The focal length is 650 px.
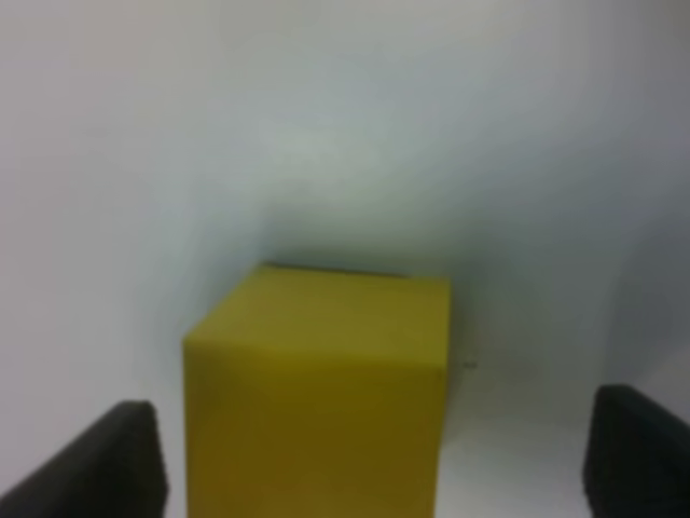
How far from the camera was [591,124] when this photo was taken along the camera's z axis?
0.113 metres

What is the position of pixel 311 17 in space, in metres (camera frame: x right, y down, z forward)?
(-0.006, -0.042, 0.114)

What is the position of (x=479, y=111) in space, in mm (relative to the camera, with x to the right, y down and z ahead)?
(23, -26, 114)

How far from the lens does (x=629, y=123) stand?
112 mm

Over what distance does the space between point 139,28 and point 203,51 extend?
0.012 m

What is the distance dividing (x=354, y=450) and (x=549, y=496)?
0.055 m

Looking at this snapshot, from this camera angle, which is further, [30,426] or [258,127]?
[30,426]

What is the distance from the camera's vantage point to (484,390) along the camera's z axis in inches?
5.00

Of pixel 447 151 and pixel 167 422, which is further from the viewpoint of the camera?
pixel 167 422

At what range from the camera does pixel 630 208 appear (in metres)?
0.115

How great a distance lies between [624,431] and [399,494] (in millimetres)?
37

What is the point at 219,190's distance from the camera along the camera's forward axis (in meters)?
0.124

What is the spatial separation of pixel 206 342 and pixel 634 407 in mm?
68

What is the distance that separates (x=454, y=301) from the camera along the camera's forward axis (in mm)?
125

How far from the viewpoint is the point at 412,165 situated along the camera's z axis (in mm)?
119

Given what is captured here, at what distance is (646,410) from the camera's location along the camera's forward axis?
0.104 m
